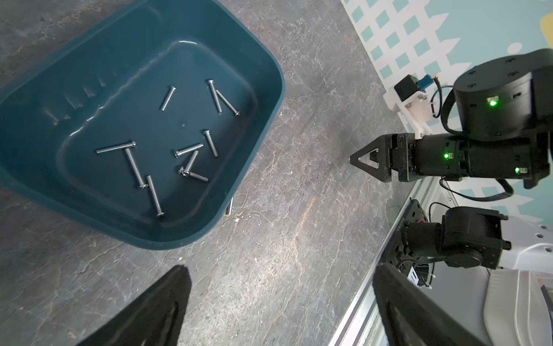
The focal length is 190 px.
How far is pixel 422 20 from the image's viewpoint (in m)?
0.481

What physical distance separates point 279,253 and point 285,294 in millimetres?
50

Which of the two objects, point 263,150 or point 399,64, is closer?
point 263,150

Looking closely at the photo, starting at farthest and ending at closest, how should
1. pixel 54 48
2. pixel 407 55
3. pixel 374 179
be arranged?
pixel 407 55, pixel 374 179, pixel 54 48

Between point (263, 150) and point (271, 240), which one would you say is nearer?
point (271, 240)

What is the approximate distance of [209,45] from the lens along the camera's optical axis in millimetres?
267

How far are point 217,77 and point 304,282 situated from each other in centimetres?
30.1

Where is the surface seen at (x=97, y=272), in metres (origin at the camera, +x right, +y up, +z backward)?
(-0.164, -0.088, -0.174)

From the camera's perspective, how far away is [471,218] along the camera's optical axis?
31.5cm

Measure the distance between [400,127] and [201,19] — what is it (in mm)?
528

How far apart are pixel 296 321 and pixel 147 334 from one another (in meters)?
0.243

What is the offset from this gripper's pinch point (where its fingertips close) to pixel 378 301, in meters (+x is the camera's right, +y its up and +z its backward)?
(0.050, -0.012, -0.001)

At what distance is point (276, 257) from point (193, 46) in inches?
11.46

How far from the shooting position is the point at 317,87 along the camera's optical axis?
389mm

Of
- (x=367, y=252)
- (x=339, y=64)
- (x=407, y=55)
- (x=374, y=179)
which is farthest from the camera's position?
(x=407, y=55)

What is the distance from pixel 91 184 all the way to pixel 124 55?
124 mm

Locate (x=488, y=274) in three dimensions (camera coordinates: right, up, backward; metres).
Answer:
(0.661, -0.315, -0.604)

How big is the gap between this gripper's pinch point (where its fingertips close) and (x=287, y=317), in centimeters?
20.7

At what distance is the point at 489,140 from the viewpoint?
0.668ft

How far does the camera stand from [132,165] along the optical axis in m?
0.198

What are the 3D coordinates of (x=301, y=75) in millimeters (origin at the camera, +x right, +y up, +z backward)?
(45, 167, -373)

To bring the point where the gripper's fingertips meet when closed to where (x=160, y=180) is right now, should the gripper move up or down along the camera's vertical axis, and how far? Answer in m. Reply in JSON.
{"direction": "up", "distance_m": 0.037}

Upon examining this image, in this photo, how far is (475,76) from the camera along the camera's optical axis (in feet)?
0.664

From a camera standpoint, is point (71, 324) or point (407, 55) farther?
point (407, 55)

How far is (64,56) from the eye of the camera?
0.143 meters

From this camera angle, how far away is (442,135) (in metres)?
0.266

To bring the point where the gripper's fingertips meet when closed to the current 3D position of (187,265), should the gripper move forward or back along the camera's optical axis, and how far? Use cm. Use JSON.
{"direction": "forward", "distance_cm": 11.4}
